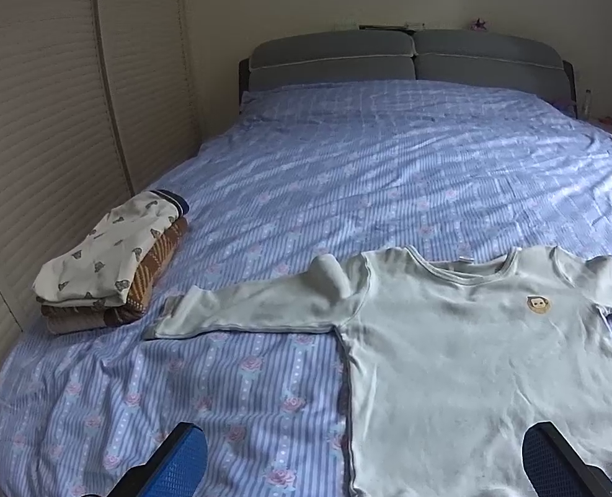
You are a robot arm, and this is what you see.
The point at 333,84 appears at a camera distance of 1.8 m.
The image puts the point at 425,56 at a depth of 1.8 m.
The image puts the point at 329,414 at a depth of 0.3 m.
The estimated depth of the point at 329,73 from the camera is 1.9 m.
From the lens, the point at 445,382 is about 0.3 m away.
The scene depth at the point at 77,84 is 1.3 m.
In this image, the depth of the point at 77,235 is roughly 1.4 m.
